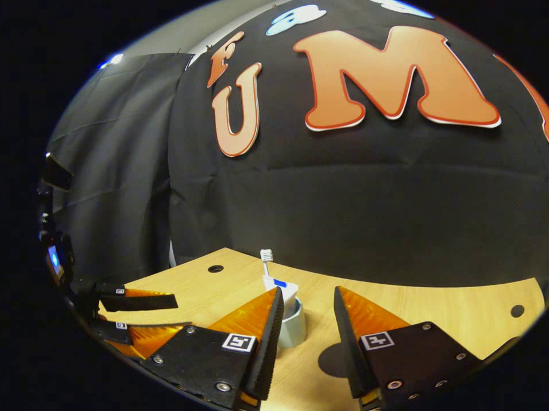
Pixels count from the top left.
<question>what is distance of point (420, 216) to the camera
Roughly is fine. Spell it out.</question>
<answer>Two hundred thirty-two millimetres</answer>
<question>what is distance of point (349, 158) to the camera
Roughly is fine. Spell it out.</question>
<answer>Two hundred ninety-one millimetres</answer>
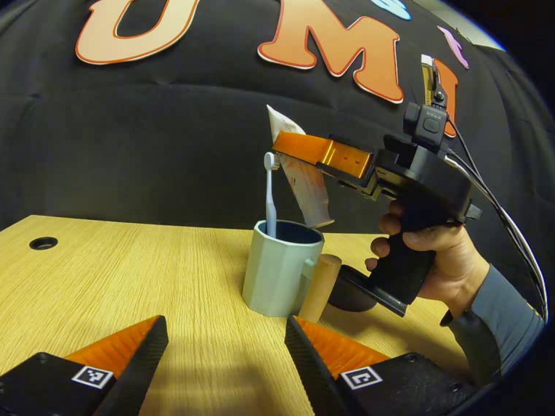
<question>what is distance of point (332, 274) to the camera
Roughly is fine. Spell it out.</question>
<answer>Two hundred two millimetres</answer>
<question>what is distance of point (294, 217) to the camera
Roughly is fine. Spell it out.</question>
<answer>Five hundred eighty-one millimetres</answer>
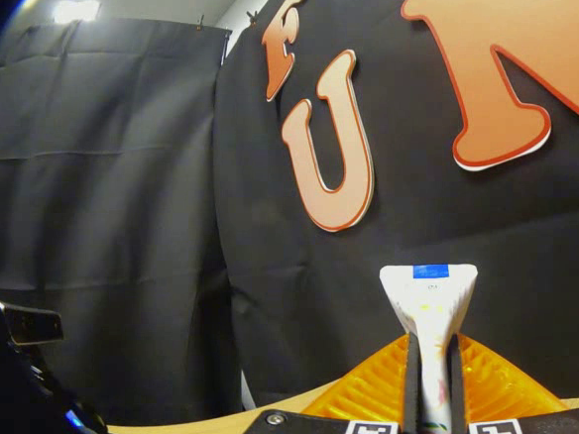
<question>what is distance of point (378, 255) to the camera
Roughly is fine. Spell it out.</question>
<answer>Four hundred fifty-six millimetres</answer>
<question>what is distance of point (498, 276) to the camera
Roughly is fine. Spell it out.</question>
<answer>Two hundred eighty-seven millimetres</answer>
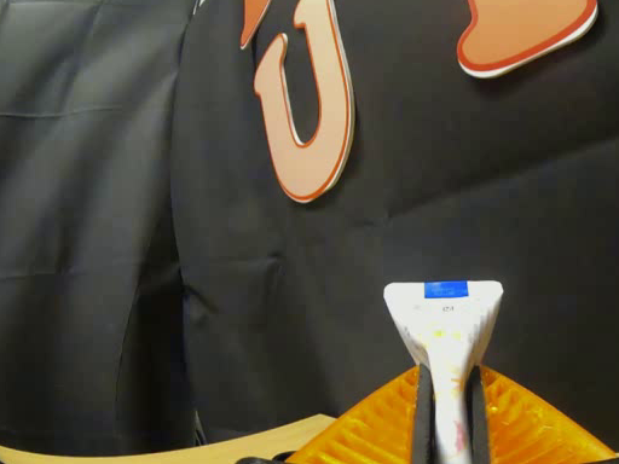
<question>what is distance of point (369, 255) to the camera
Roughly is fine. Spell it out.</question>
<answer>Three hundred eighty-nine millimetres</answer>
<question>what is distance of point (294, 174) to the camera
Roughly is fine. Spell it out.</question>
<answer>Five hundred four millimetres</answer>
